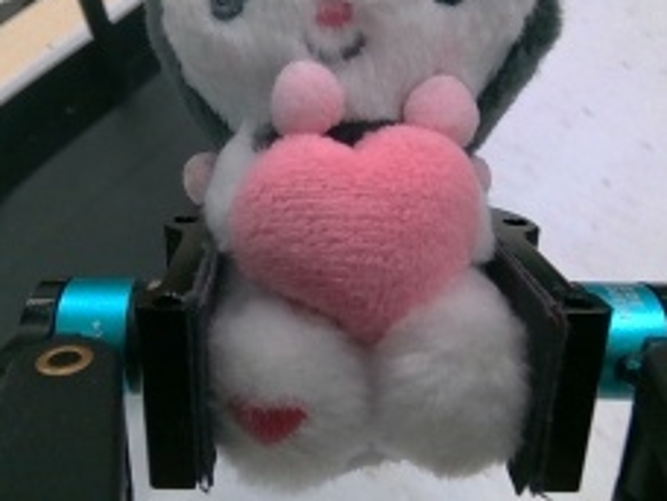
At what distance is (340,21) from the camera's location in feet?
0.215

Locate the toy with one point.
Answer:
(352, 165)

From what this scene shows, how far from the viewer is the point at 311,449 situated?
2.76 inches

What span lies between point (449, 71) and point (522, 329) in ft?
0.099

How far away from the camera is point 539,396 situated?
7.3 cm

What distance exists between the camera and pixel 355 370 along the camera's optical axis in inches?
2.65

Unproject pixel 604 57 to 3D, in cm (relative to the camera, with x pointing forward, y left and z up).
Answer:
(34.7, -14.4, 10.4)

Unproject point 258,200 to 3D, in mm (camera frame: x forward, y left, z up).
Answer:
(61, 7, 5)

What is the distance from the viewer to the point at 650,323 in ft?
0.264

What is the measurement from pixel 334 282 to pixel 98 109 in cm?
31.2

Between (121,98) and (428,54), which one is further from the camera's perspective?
(121,98)

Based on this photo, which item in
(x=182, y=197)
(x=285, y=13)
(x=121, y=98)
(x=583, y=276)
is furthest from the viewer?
(x=121, y=98)

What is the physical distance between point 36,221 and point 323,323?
273 mm

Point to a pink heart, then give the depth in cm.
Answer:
(358,229), 6.0 cm

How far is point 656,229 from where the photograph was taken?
290 millimetres

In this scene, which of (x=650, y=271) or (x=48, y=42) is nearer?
(x=650, y=271)

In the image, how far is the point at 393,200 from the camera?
61mm

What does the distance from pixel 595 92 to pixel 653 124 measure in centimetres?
3.2

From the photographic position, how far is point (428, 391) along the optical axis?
0.067 metres
